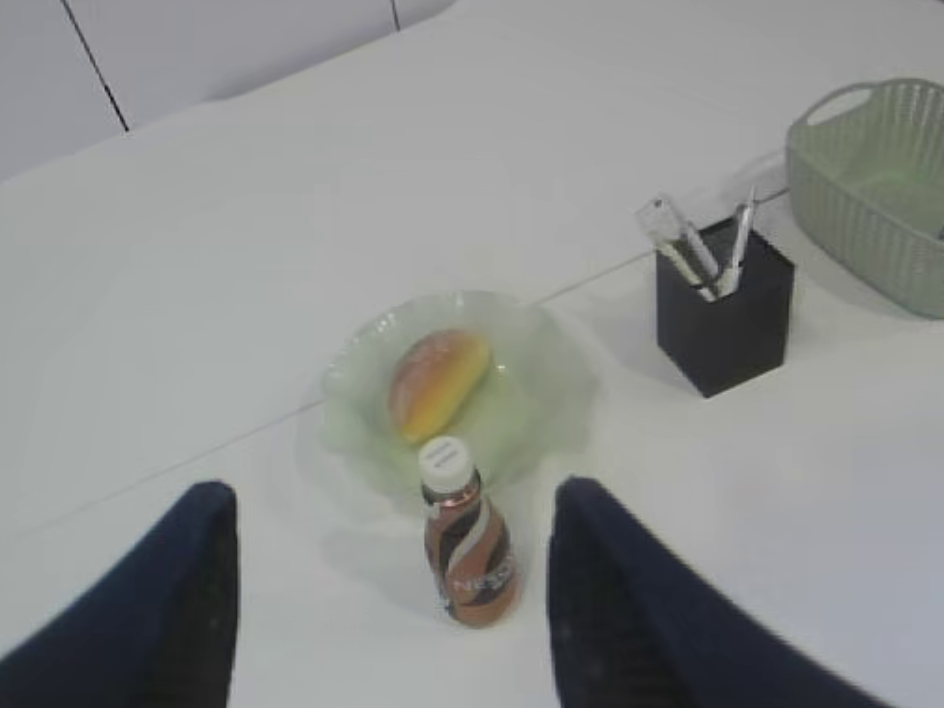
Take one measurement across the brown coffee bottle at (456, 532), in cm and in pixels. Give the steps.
Real size: about 5.2 cm
Edges: (425, 543), (501, 519)
Size in pixels = sqrt((501 - 425)^2 + (543 - 519)^2) = 80 px
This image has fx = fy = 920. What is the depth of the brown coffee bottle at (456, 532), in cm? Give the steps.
Distance from the camera = focal length * real size / size in pixels = 920 * 5.2 / 80 = 59.8 cm
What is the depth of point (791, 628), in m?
0.589
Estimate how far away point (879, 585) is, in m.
0.595
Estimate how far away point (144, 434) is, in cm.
83.8
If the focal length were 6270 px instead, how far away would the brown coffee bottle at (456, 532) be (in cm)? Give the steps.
Distance from the camera = focal length * real size / size in pixels = 6270 * 5.2 / 80 = 407.6 cm
